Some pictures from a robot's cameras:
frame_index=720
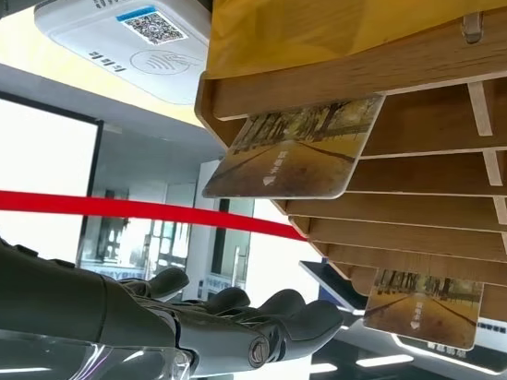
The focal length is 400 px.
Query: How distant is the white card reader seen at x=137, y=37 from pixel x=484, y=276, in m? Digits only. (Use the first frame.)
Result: 0.20
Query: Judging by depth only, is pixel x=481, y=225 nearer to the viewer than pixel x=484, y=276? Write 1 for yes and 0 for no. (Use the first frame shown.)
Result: 1
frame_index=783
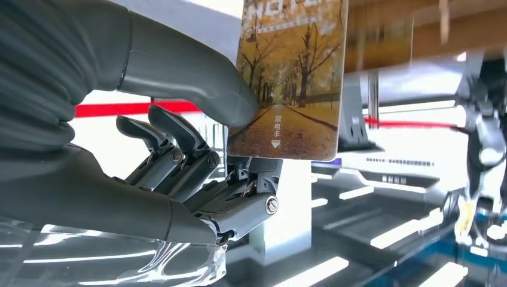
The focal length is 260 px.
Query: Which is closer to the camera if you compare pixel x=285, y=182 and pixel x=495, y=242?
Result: pixel x=495, y=242
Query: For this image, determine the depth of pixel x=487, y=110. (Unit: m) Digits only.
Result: 1.44
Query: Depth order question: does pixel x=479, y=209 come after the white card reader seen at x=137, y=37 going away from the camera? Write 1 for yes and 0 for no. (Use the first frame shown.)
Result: 0
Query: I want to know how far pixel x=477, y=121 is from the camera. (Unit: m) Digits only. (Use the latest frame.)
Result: 1.46
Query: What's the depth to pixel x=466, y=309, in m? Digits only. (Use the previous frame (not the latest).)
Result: 0.19
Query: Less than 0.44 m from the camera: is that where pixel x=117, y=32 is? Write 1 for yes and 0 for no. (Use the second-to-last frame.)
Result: 1
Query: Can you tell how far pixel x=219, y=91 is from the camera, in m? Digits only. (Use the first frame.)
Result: 0.16
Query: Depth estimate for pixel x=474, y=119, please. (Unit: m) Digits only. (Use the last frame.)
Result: 1.48
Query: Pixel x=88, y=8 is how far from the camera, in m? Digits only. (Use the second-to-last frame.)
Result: 0.17
